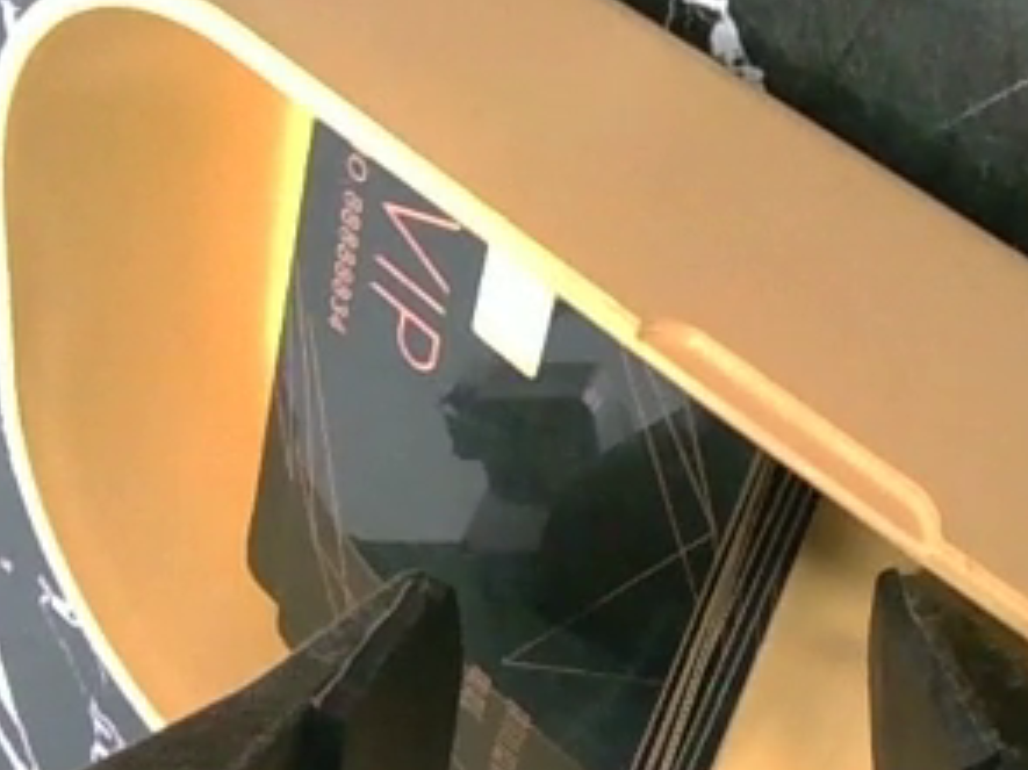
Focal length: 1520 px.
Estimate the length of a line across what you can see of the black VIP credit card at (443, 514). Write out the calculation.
Physical size ≈ 6.2 cm
Opposite edges: (275, 385), (720, 726)
Size in the image = √((720 - 275)² + (726 - 385)²) = 561 px
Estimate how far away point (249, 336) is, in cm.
18.5
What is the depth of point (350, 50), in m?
0.120
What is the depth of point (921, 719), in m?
0.109
